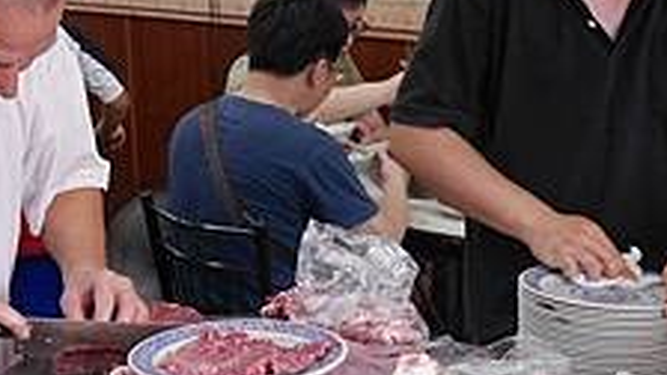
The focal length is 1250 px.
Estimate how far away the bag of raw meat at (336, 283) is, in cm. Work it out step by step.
Edges: (274, 296), (427, 341)
True span ≈ 24.5 cm
Apparent span = √((427 - 274)² + (341 - 296)²) = 159 px
Depth = focal length · true span / apparent span = 1250 · 24.5 / 159 = 192.6 cm
